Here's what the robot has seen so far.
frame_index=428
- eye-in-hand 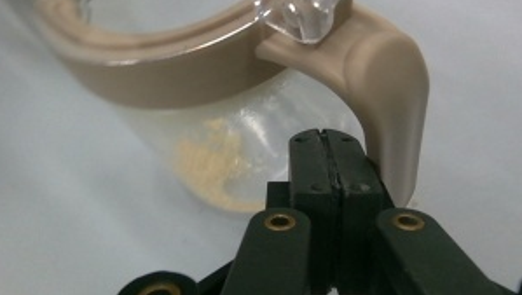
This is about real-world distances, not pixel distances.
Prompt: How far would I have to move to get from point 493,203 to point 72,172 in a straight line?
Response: Roughly 18.3 centimeters.

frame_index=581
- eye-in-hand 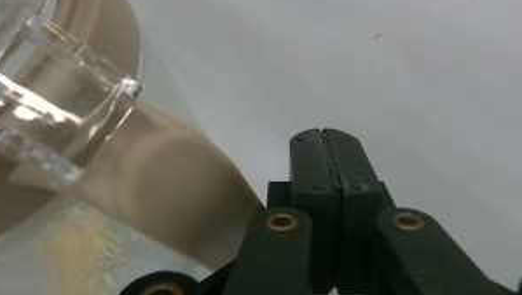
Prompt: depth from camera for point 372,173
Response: Roughly 8.1 centimeters.

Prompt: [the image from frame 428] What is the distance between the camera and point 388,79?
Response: Roughly 8.4 centimeters.

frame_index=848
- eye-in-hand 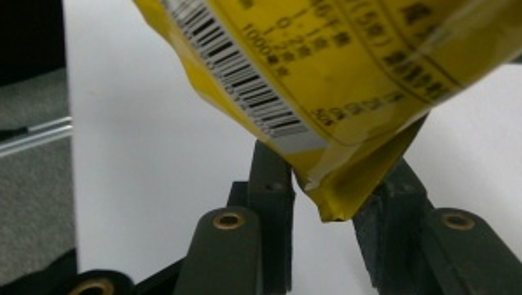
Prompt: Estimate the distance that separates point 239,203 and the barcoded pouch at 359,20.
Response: Roughly 5.2 centimeters.

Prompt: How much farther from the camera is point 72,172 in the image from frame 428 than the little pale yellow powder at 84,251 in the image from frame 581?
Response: 3.6 centimeters.

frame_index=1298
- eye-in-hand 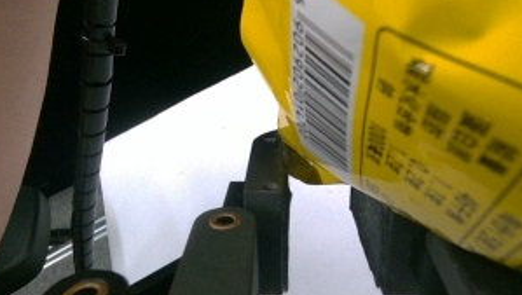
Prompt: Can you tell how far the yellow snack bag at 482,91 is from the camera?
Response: Roughly 4.7 centimeters.

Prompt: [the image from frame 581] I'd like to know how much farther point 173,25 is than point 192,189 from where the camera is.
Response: Roughly 12.4 centimeters.

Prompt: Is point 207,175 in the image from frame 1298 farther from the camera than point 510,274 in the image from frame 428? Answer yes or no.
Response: Yes.

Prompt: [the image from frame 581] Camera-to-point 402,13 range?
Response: Roughly 17.5 centimeters.

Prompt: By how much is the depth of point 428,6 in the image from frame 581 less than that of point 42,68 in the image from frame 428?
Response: 5.7 centimeters.

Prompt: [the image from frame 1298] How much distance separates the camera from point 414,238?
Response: Roughly 7.6 centimeters.

